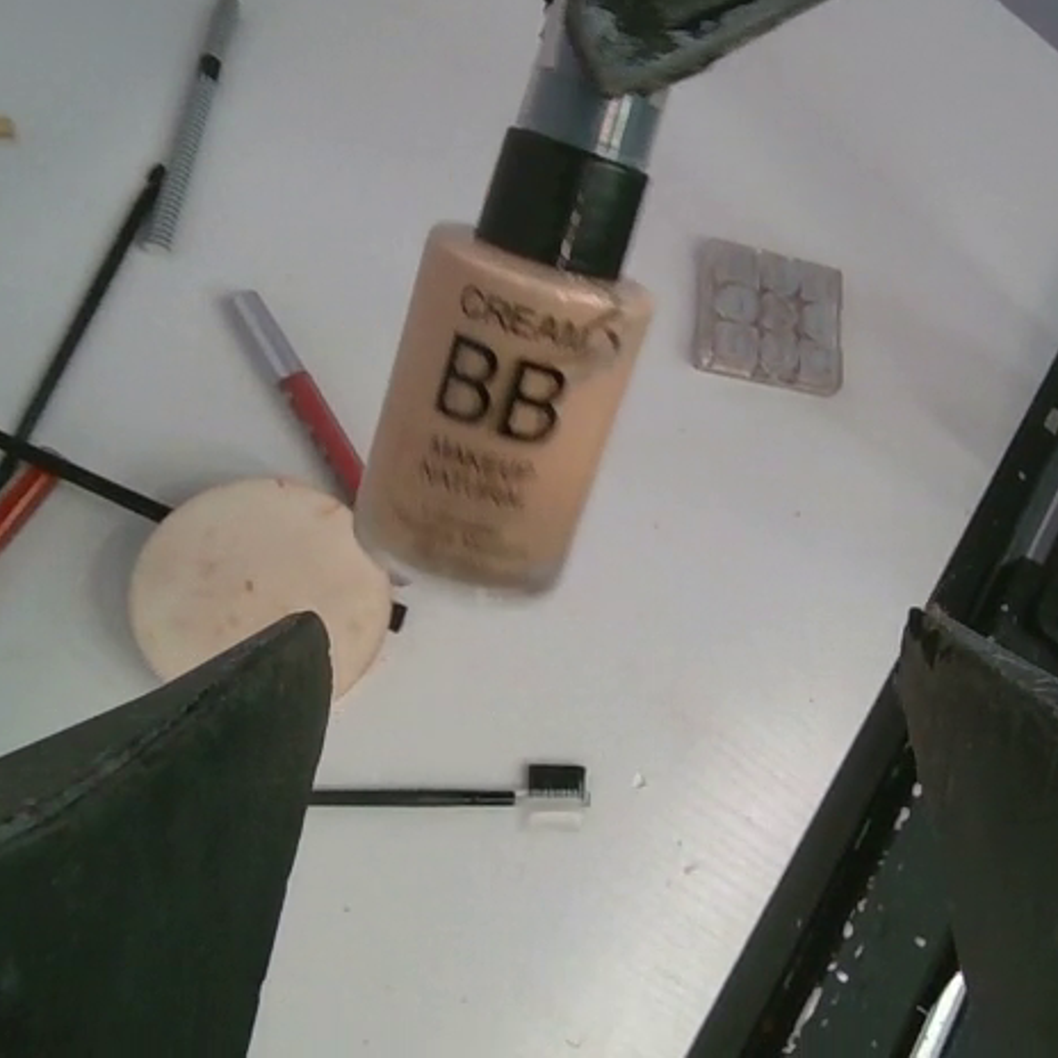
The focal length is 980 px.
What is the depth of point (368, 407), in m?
0.40
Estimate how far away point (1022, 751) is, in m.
0.10
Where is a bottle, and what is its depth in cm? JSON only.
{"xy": [527, 318], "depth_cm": 13.9}
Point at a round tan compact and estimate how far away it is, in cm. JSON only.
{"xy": [251, 557], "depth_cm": 34.5}
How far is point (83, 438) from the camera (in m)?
0.36
